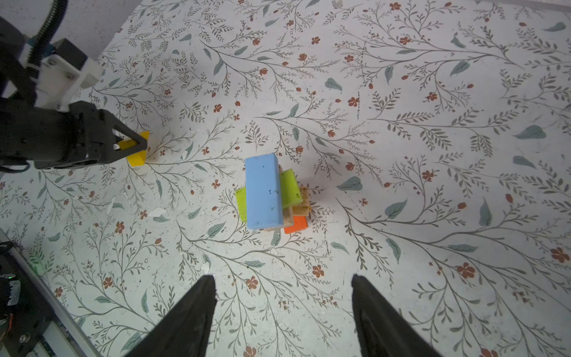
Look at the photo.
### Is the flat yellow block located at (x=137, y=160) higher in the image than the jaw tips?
Yes.

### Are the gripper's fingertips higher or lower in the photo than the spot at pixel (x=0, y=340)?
The gripper's fingertips are higher in the photo.

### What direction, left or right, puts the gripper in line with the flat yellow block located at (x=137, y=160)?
Left, no doubt.

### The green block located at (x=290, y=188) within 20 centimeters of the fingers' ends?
yes

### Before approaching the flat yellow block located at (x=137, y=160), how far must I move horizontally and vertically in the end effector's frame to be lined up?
Shift 24.4 centimeters left and 4.6 centimeters down.

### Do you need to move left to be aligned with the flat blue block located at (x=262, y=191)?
yes

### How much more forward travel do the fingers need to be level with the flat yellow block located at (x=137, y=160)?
25.3 centimeters.

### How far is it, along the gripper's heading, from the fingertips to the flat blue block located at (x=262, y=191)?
8.7 centimeters along the approach axis.

